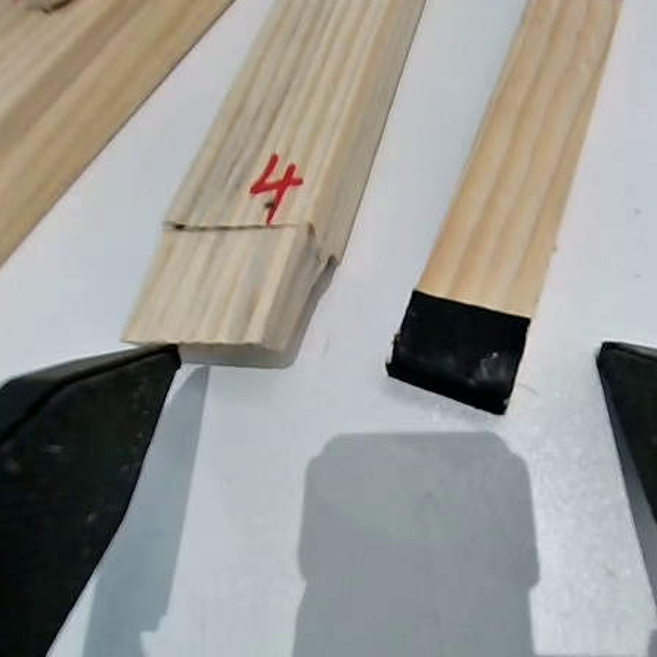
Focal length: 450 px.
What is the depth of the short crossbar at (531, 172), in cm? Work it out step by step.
Physical span: about 2.6 cm
Opposite edges: (471, 154), (572, 184)
Span in the image = sqrt((572 - 471)^2 + (184 - 154)^2) = 105 px
Distance from the camera = focal length * physical span / span in the image = 450 * 2.6 / 105 = 11.1 cm
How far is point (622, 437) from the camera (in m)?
0.095
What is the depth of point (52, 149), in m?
0.150
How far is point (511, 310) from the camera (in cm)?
9.5
